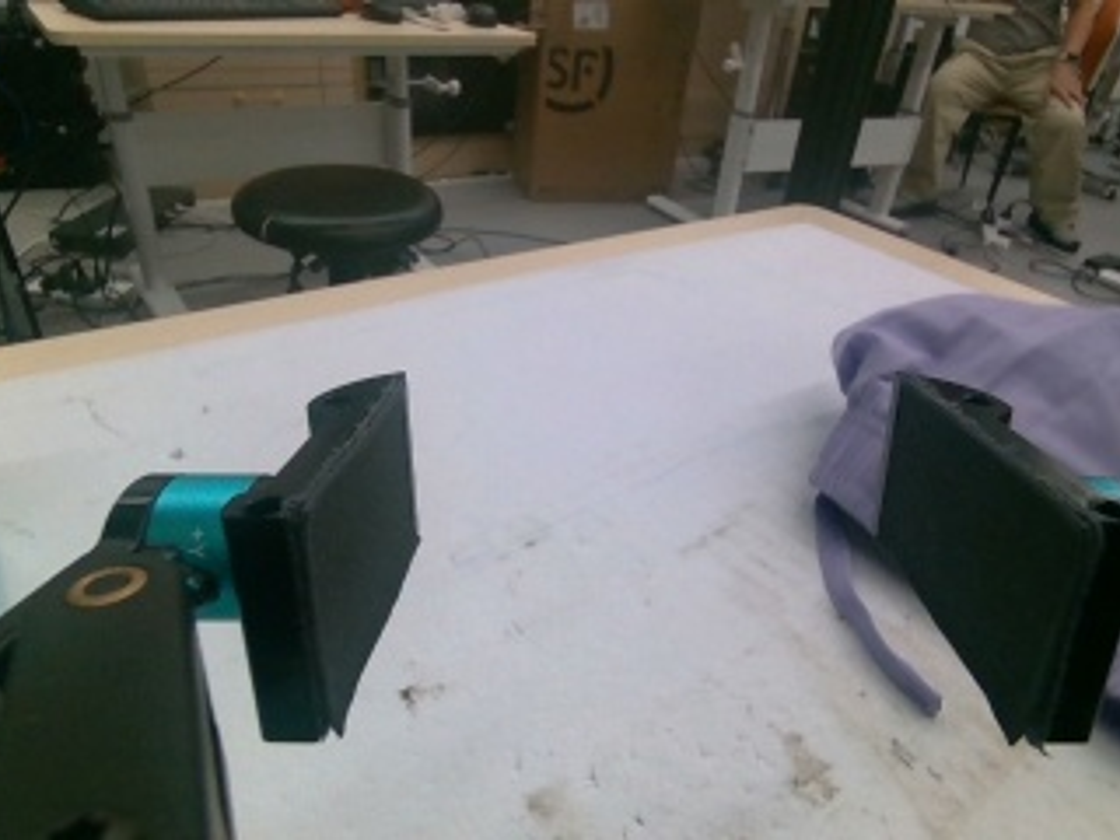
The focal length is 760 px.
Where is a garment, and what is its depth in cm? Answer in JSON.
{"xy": [992, 78], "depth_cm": 255.0}
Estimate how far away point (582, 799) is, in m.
0.20
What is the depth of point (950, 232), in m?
2.70
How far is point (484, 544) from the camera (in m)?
0.28
